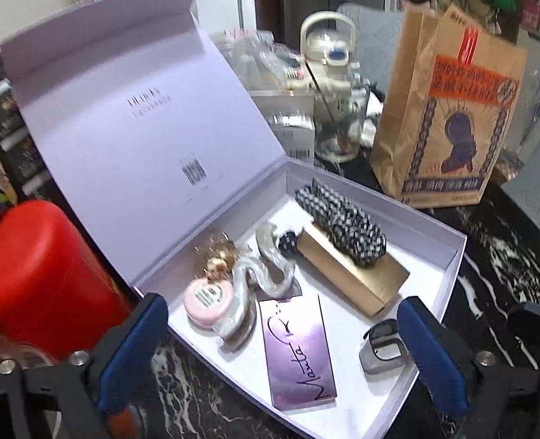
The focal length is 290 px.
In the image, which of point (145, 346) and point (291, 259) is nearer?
point (145, 346)

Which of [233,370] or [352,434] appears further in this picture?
[233,370]

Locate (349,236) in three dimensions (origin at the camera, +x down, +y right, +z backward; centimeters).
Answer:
(1.4, 6.4, -22.7)

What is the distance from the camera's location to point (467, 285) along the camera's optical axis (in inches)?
10.29

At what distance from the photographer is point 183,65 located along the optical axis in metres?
0.265

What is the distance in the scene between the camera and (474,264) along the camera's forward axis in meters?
0.278

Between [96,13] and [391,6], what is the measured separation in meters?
1.913

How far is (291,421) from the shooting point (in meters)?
0.149

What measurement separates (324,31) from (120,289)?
47.0 cm

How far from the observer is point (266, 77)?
404 millimetres

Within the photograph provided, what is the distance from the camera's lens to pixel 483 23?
143.0 cm

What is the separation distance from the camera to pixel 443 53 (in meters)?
0.202

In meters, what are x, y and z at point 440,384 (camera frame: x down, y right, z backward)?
(0.051, 0.052, -0.068)

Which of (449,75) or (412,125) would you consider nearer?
(449,75)

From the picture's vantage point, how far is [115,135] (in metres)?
0.223

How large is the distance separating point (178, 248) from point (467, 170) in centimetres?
34.3

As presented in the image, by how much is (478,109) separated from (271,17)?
3778 mm
